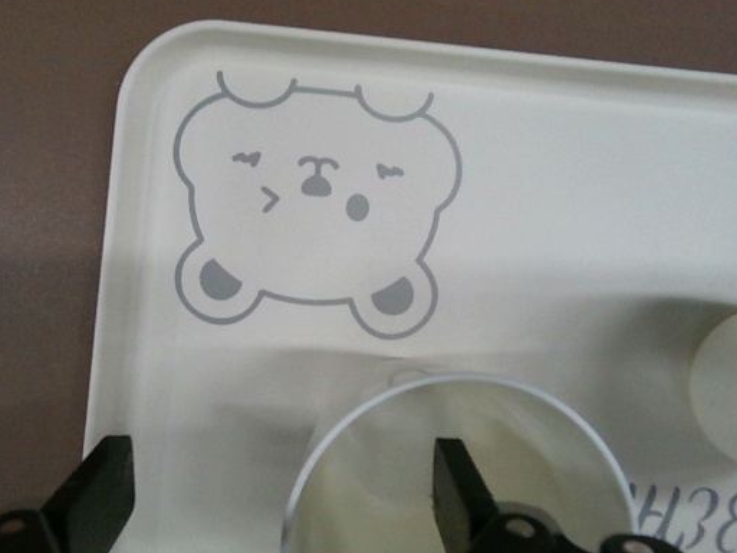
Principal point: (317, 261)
Output the position of the cup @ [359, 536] minus the position of the fingertips, along camera axes x right, y down, z forward, in centimeters.
(2.4, 2.9, 1.9)
